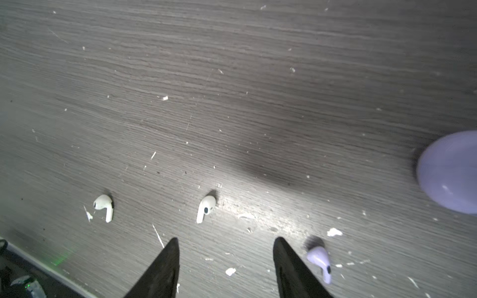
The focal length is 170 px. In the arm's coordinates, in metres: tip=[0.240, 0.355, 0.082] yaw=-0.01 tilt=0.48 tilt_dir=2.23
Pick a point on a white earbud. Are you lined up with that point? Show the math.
White earbud: at (206, 208)
Going straight down, the gripper lands at: (248, 200)
Gap right in the image ~ -0.035 m
Gap up in the image ~ -0.003 m
Image right, in the arm's axes = (cos(yaw), sin(yaw)) = (cos(-0.01), sin(-0.01)) = (1.000, -0.010)
Image up, in the arm's axes = (-sin(yaw), cos(yaw)) = (0.010, 1.000)
Move = gap right * image right + gap up * image up = -0.035 * (1.000, -0.010) + (-0.003) * (0.010, 1.000) = (-0.035, -0.003) m
Target = tip + move = (0.240, 0.355) + (-0.035, -0.003) = (0.205, 0.352) m
Length of the move = sqrt((-0.035)**2 + (-0.003)**2) = 0.035 m
Lined up (within 0.02 m)? 0.035 >= 0.02, so no
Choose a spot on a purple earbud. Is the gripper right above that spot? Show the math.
Purple earbud: at (319, 257)
Going straight down, the gripper lands at: (248, 200)
Gap right in the image ~ 0.061 m
Gap up in the image ~ -0.035 m
Image right, in the arm's axes = (cos(yaw), sin(yaw)) = (cos(-0.01), sin(-0.01)) = (1.000, -0.010)
Image up, in the arm's axes = (-sin(yaw), cos(yaw)) = (0.010, 1.000)
Move = gap right * image right + gap up * image up = 0.061 * (1.000, -0.010) + (-0.035) * (0.010, 1.000) = (0.061, -0.036) m
Target = tip + move = (0.240, 0.355) + (0.061, -0.036) = (0.301, 0.319) m
Length of the move = sqrt(0.061**2 + (-0.036)**2) = 0.071 m
Lined up (within 0.02 m)? 0.071 >= 0.02, so no
